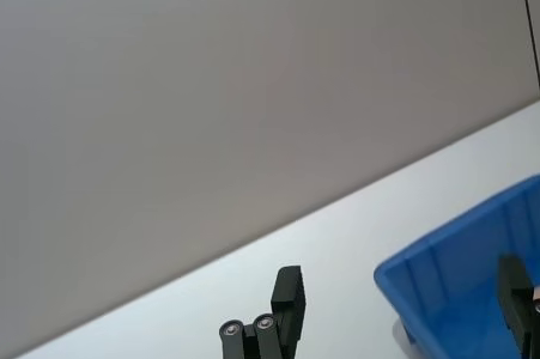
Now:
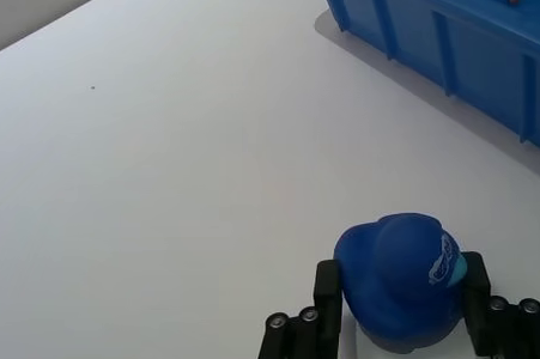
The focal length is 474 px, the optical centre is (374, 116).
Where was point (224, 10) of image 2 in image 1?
[329, 294]
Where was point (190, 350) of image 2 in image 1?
out of view
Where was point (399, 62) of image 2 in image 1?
out of view
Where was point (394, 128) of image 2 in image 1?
out of view
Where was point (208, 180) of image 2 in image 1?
out of view
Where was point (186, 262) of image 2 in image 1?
out of view
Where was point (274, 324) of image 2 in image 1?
on the gripper
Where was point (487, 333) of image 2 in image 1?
on the gripper
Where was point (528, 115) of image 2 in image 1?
out of view
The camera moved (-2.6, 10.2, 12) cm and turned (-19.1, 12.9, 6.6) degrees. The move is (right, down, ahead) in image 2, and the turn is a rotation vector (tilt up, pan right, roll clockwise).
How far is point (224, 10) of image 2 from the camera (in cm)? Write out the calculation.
Same point in image 1: (329, 294)
Lens distortion: small
Corrected for the turn = (329, 294) rotated by (19.1, -12.9, -6.6) degrees = (235, 142)
Parallax in y = 142 − 10 = 132 px
Pixels from centre = 142 − 116 = 26 px
Depth = (focal length × move down − pixels from centre × move ahead) / parallax = (474 × 10.2 − 26 × 12) / 132 = (4834.8 − 312) / 132 = 4522.8 / 132 = 34.3 cm
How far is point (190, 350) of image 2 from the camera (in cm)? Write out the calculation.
Same point in image 1: out of view, so can't triangulate
Depth ≈ 18.7 cm
